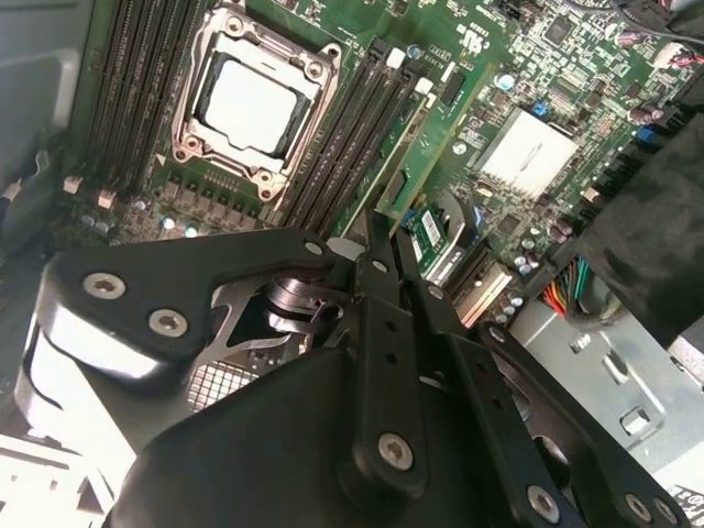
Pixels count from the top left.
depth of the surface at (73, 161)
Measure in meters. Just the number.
0.265
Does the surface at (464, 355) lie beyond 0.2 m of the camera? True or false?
False.
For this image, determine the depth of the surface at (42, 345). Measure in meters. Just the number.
0.074
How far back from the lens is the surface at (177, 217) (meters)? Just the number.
0.286
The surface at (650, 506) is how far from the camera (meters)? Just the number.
0.083
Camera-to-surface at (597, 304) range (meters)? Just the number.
0.267
